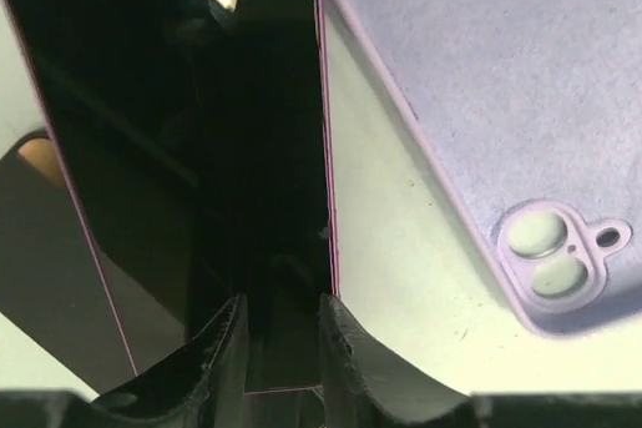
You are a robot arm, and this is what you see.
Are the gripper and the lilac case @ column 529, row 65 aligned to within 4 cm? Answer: no
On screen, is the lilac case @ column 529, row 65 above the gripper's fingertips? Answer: Yes.
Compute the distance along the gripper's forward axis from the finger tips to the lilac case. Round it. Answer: Still 3 cm.
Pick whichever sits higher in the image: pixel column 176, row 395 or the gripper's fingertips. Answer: In the image, the gripper's fingertips appear higher than pixel column 176, row 395.
